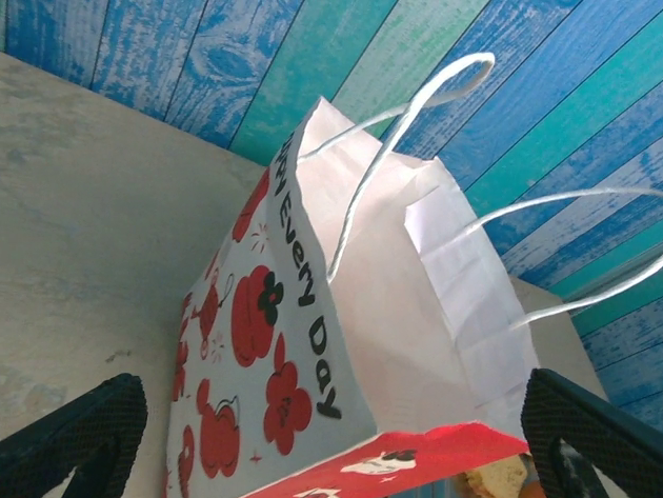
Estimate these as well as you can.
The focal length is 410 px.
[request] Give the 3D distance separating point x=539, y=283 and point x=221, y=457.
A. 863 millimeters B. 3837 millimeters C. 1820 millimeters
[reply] A.
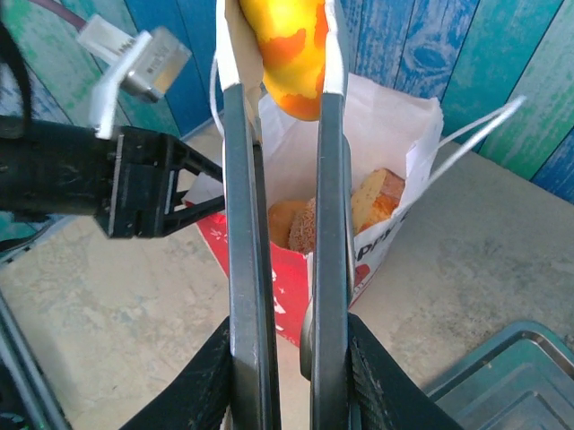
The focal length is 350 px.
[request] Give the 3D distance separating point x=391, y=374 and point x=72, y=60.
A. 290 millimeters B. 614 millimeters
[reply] B.
